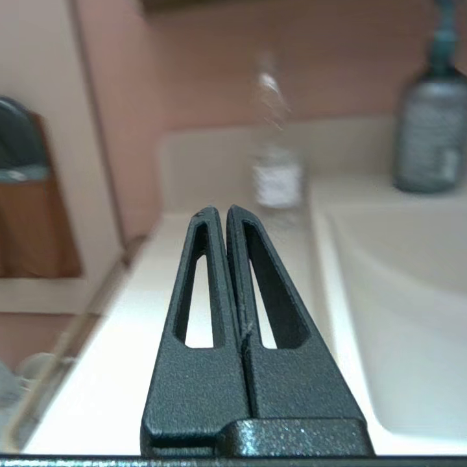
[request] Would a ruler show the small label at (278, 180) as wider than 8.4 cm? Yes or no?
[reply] no
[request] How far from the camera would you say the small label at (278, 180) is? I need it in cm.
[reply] 56.1 cm
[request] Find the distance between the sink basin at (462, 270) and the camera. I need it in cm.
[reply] 48.8 cm
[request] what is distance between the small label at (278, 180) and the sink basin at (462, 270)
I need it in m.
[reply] 0.241 m
